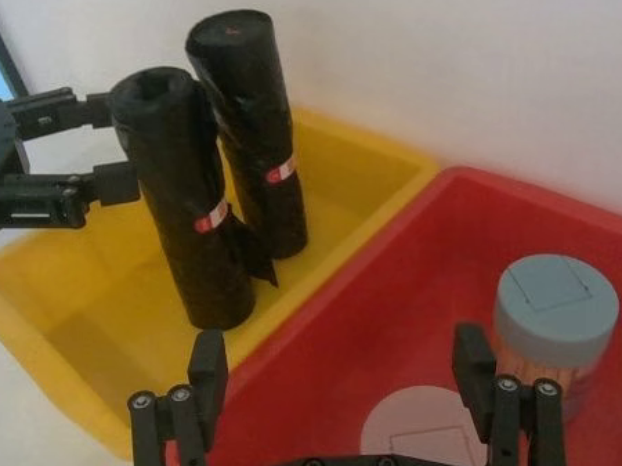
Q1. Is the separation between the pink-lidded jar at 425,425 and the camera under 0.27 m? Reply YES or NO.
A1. YES

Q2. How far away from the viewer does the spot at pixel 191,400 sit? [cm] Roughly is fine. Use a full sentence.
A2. Along the camera's viewing axis, the spot at pixel 191,400 is 15 cm out.

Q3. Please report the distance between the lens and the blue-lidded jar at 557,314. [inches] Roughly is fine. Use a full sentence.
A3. Seen from the camera, the blue-lidded jar at 557,314 lies at a depth of 9 in.

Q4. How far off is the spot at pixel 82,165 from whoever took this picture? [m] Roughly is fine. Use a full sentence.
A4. From the viewpoint of this photo, the spot at pixel 82,165 is 0.51 m away.

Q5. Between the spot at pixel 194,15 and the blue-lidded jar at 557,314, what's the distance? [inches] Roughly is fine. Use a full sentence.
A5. The Euclidean distance from the spot at pixel 194,15 to the blue-lidded jar at 557,314 measures 14 in.

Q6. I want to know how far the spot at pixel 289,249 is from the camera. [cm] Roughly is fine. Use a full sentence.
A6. The spot at pixel 289,249 has a depth from the camera of 38 cm.

